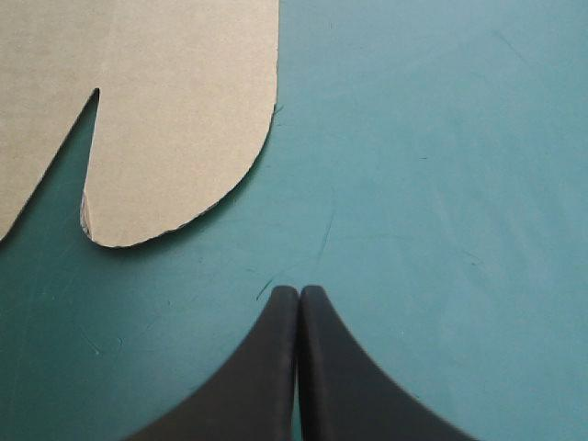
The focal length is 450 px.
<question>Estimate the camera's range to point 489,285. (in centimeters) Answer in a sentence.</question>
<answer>Measured from the camera, point 489,285 is 23.1 cm away.</answer>
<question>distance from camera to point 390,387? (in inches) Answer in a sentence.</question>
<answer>Point 390,387 sits 2.9 in from the camera.</answer>
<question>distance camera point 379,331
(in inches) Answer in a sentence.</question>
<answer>The distance between the lens and point 379,331 is 8.5 in.</answer>
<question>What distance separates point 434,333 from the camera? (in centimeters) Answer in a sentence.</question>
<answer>Looking through the camera, point 434,333 is about 21.8 cm away.</answer>
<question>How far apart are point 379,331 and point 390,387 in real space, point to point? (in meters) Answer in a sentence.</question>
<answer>The distance separating point 379,331 and point 390,387 is roughly 0.147 m.</answer>
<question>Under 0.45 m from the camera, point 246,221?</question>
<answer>Yes</answer>
